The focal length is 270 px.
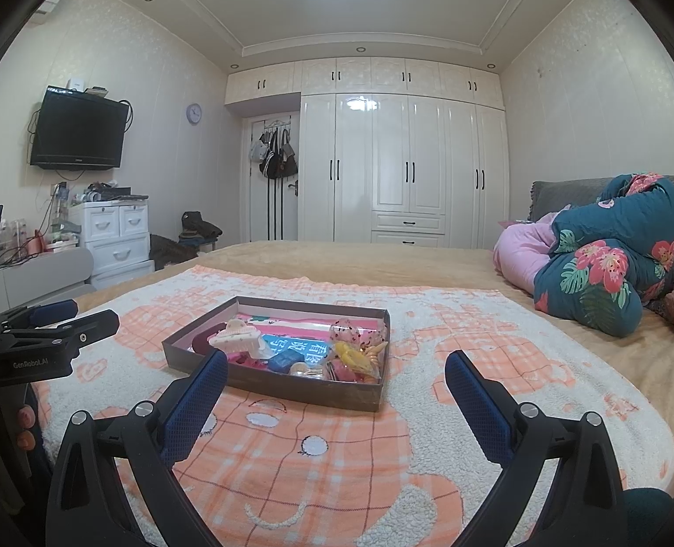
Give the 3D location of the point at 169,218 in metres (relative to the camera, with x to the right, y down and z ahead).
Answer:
(-1.566, -0.518, 2.129)

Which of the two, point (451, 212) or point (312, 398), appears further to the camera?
point (451, 212)

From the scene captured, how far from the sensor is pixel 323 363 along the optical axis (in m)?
0.35

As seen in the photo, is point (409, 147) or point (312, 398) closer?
point (312, 398)

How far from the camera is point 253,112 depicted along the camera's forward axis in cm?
303.6

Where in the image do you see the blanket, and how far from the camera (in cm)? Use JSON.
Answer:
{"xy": [339, 464], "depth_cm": 19.0}

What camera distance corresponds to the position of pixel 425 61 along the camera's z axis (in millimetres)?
2293

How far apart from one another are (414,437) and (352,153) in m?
2.85

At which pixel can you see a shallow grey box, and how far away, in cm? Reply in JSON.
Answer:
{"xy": [295, 387], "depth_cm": 27.7}

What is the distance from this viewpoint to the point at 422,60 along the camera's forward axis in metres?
2.29

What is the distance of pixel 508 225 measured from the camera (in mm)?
989

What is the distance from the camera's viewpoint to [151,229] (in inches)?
74.95

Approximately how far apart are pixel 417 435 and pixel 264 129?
12.563 feet

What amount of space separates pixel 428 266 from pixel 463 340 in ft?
2.44

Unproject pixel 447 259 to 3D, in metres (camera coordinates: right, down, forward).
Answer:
(0.559, -0.070, 1.285)

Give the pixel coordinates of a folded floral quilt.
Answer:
[611, 275]

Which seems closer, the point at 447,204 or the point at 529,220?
the point at 529,220

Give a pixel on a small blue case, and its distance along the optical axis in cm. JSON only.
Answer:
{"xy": [283, 361], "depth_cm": 32.4}

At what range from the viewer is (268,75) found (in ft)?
8.33

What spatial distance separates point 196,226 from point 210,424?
98.76 inches

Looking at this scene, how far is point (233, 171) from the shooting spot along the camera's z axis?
3195mm
